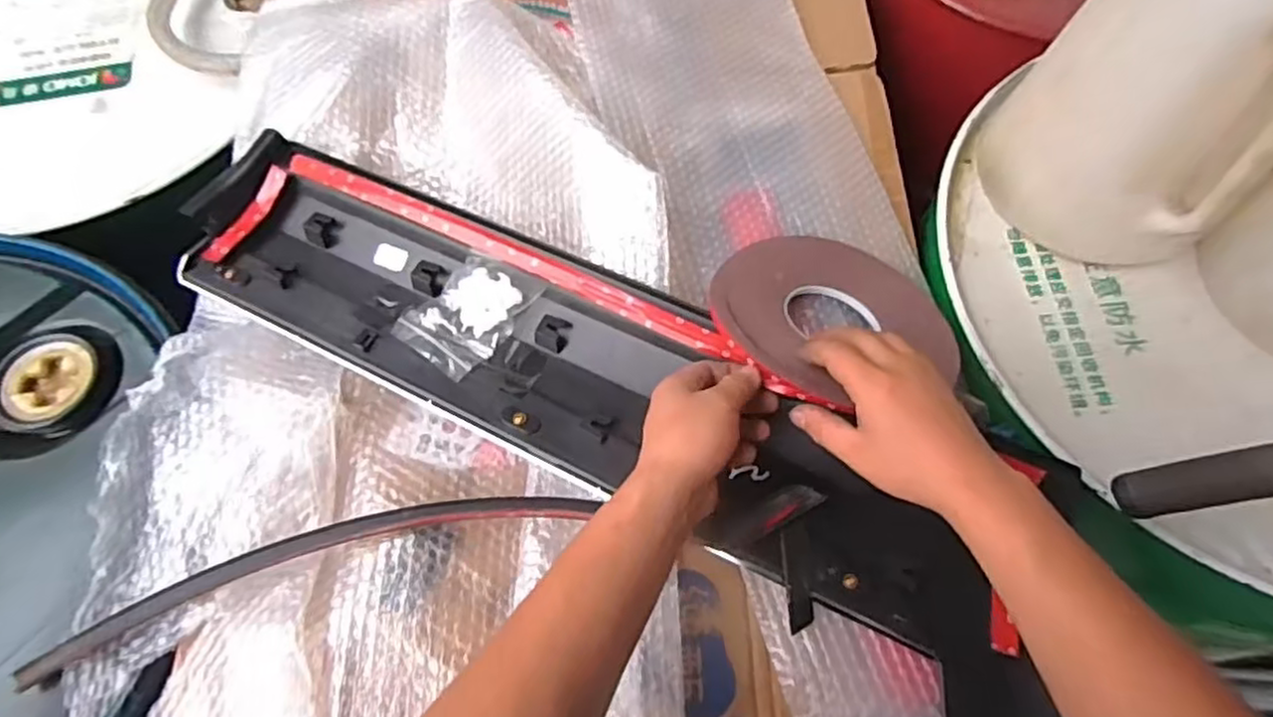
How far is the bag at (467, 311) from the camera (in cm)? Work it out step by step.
Endpoints: (504, 264), (429, 362)
Real size ≈ 10.0 cm
Size in pixels = √((504 − 429)² + (362 − 264)²) = 123 px
Focal length ≈ 710 px
Distance = focal length × real size ÷ size in pixels = 710 × 10.0 ÷ 123 = 57.7 cm
